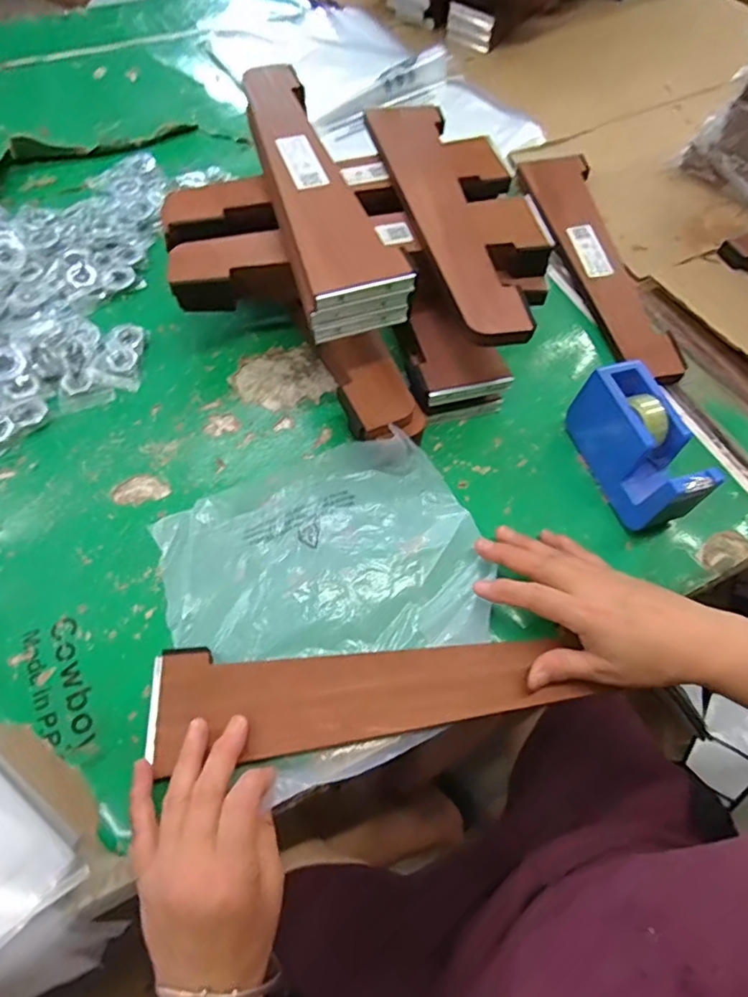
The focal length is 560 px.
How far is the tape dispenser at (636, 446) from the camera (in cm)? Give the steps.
Edges: (589, 376), (688, 513)
Physical size ≈ 14.5 cm
Size in the image = √((688 − 589)² + (513 − 376)²) = 169 px
Distance from the camera = focal length × physical size / size in the image = 560 × 14.5 / 169 = 48.0 cm
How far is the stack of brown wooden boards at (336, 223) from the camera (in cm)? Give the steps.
Edges: (289, 66), (370, 332)
Physical size ≈ 25.5 cm
Size in the image = √((370 − 289)² + (332 − 66)²) = 278 px
Distance from the camera = focal length × physical size / size in the image = 560 × 25.5 / 278 = 51.4 cm
